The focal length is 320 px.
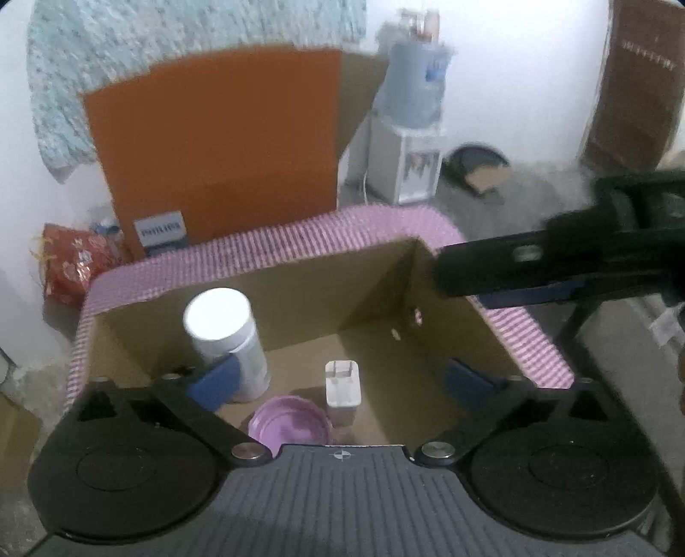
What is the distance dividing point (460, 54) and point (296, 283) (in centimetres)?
160.9

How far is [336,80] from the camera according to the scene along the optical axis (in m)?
0.413

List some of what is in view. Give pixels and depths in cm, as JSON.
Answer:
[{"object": "white bottle", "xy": [229, 338], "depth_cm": 20.3}, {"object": "cardboard box", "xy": [299, 303], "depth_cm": 28.8}]

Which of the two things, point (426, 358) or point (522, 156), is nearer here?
point (426, 358)

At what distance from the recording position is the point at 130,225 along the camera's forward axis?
1.490 ft

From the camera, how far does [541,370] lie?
0.981 ft

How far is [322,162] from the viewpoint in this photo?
0.509 metres

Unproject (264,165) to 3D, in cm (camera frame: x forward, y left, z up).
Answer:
(48.3, 13.0, 19.1)

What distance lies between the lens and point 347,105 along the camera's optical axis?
46.0cm

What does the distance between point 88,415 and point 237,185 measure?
1.594 feet

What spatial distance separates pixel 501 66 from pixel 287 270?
185.7cm

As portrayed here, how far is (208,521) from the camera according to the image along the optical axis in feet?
0.133

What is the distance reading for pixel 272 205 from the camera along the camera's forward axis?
0.539 m

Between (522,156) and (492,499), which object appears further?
(522,156)

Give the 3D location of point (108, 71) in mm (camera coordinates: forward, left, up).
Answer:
(696, 828, 742)

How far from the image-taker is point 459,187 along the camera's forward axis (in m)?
1.555

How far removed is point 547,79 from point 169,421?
240.1 centimetres
